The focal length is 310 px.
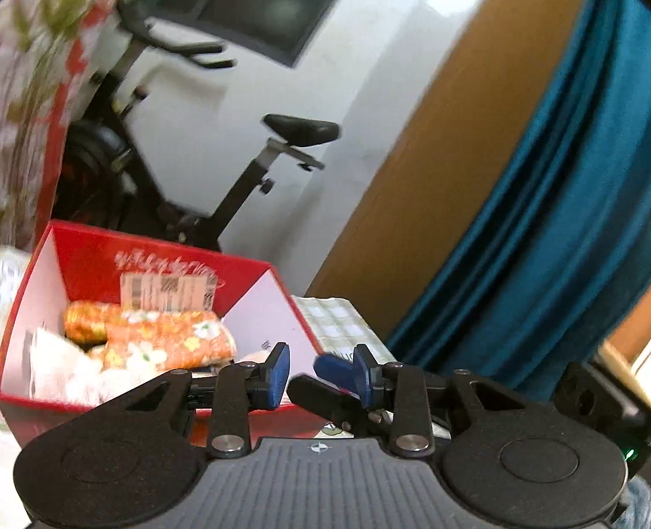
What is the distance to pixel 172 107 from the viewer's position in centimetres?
99.6

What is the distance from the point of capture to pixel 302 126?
85.8 centimetres

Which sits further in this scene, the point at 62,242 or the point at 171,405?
the point at 62,242

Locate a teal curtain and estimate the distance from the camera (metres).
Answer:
[556, 243], 0.583 metres

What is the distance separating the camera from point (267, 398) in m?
0.093

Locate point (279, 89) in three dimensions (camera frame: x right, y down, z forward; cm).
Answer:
(-17.5, -68.3, 107.7)

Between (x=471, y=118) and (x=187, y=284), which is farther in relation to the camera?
(x=471, y=118)

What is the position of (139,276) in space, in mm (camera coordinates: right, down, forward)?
(-227, 12, 336)

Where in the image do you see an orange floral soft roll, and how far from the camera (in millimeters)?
[166,340], 280 millimeters

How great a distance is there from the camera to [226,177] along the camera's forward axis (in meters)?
1.189

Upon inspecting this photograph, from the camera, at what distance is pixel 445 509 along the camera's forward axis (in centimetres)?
3.8

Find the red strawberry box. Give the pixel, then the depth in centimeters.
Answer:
(91, 249), 28.6 centimeters

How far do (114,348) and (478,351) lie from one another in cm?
76.0

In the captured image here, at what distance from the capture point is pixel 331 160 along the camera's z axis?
3.778ft

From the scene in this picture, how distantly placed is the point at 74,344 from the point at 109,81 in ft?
2.855

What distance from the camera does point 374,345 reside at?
0.625 m

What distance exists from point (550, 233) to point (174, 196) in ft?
4.262

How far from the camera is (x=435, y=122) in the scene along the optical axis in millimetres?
655

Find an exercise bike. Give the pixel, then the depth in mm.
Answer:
(242, 185), 949 mm

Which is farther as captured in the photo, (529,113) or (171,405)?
(529,113)

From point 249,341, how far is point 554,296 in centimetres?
64.6
